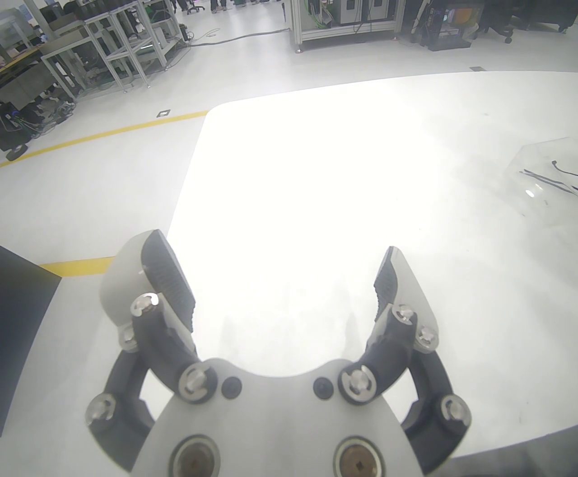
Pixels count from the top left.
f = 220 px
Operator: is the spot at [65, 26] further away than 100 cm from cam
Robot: Yes
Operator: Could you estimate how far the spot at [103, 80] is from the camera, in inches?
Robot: 121.4 in
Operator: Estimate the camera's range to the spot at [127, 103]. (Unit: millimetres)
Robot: 2481 mm
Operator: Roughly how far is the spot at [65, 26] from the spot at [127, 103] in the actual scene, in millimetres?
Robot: 1426 mm
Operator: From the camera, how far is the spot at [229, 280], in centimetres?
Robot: 23.7 cm
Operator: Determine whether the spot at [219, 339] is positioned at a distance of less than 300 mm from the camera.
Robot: Yes
